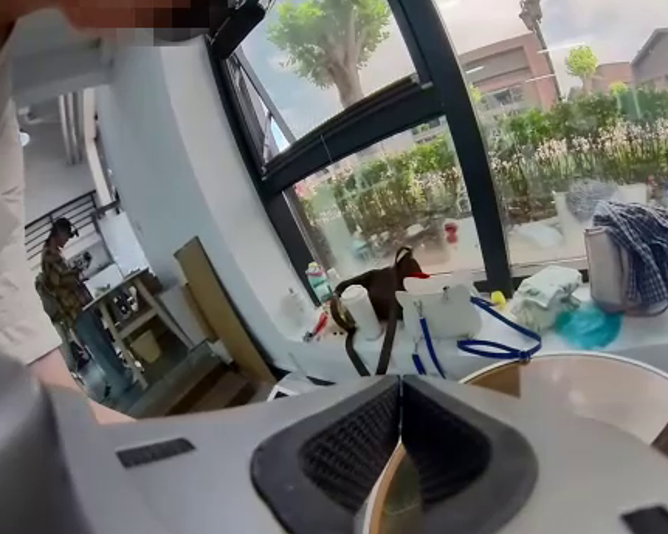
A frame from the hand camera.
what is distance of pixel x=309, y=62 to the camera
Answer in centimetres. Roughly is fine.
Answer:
It's 75 cm away.
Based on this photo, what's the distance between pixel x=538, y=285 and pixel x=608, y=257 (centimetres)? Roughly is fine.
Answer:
Roughly 19 cm in a straight line.
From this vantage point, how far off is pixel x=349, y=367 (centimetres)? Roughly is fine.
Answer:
Close to 90 cm.
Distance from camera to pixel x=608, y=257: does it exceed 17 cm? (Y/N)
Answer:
Y
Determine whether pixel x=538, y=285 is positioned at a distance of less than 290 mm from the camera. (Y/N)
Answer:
N
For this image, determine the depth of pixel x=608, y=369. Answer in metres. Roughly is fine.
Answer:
The camera is 0.23 m from pixel x=608, y=369.
